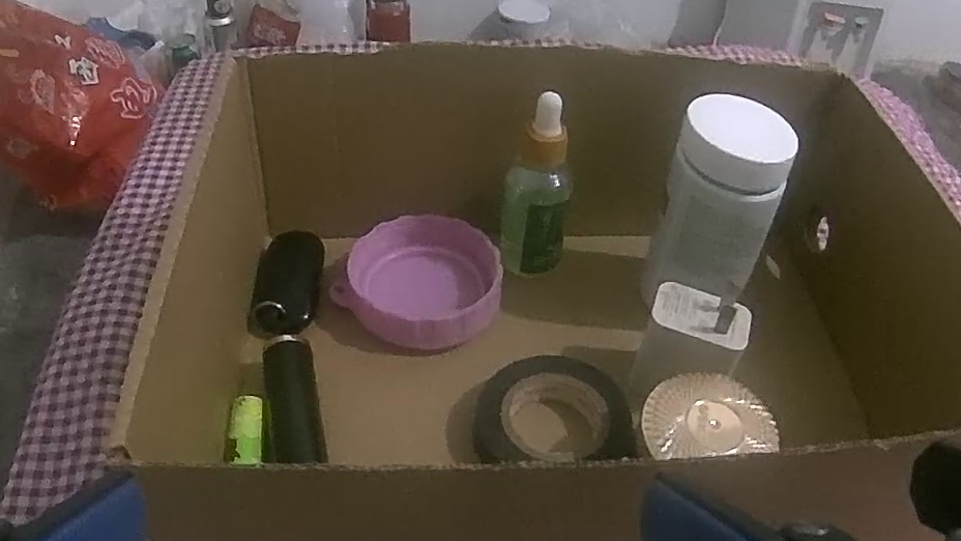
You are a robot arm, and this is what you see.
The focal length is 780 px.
If a robot mixed up left and right and fetched what it thought was the left one of the white plug adapter and the green dropper bottle at pixel (537, 203) in this image, which would it bring, the green dropper bottle at pixel (537, 203) or the white plug adapter?
[A] the green dropper bottle
[B] the white plug adapter
B
To pass between the white-capped bottle at pixel (724, 203) and the green dropper bottle at pixel (537, 203) without going around either, which side of the white-capped bottle at pixel (724, 203) should the fingers skim past, left or right?
[A] right
[B] left
B
If the image were rotated 180 degrees, which side of the purple lid would the white plug adapter be on, left or right?
[A] left
[B] right
A
Suppose the photo is turned upside down. Does the white-capped bottle at pixel (724, 203) end up nearer the bottom than the white plug adapter?
[A] no
[B] yes
B
